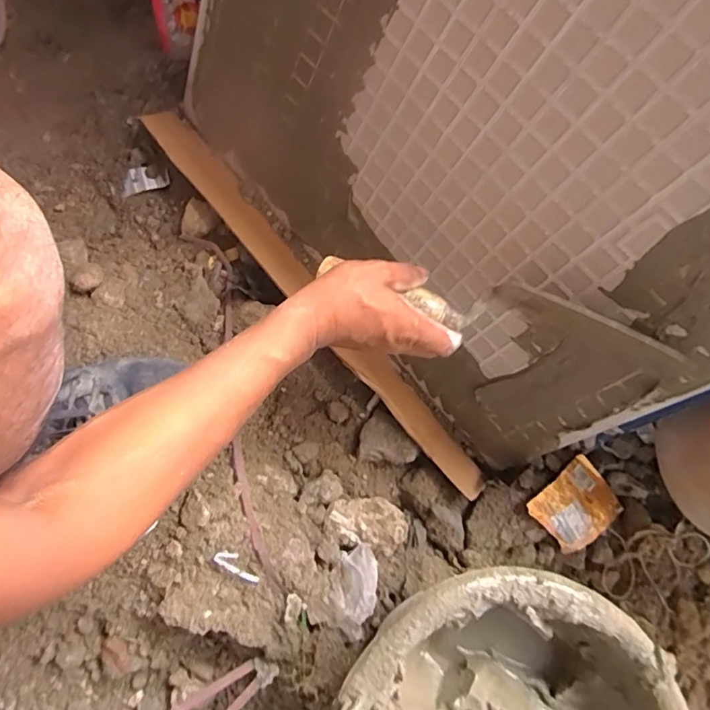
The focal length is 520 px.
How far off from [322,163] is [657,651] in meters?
0.49

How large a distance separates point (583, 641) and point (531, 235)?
12.53 inches

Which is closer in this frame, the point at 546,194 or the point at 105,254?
the point at 546,194

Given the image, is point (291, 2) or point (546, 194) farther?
point (291, 2)

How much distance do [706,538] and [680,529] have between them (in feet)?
0.10

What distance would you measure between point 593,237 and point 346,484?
0.35 m

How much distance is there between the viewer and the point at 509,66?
365 millimetres

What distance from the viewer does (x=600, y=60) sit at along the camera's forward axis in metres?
0.33

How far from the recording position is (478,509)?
573 mm

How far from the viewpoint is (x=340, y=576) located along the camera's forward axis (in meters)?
0.54

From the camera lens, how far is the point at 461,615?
393 millimetres

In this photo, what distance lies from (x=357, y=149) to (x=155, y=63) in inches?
15.58

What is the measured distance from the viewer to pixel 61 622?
0.50 m

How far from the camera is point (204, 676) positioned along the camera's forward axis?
1.809ft

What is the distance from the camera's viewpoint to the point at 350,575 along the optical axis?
1.750ft

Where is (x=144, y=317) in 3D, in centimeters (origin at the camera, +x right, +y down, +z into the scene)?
(-23.3, -4.2, 54.7)

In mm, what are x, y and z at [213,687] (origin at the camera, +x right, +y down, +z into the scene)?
(-144, 328, 540)

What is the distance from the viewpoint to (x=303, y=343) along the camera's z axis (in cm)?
38.1

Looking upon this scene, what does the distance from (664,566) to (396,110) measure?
1.703 feet

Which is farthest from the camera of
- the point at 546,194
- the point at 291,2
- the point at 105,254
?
the point at 105,254

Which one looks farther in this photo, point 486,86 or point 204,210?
point 204,210

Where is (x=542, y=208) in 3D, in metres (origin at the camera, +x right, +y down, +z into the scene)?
(0.145, -0.116, 0.407)

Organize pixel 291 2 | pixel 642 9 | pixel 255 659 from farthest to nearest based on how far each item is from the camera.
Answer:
pixel 255 659
pixel 291 2
pixel 642 9
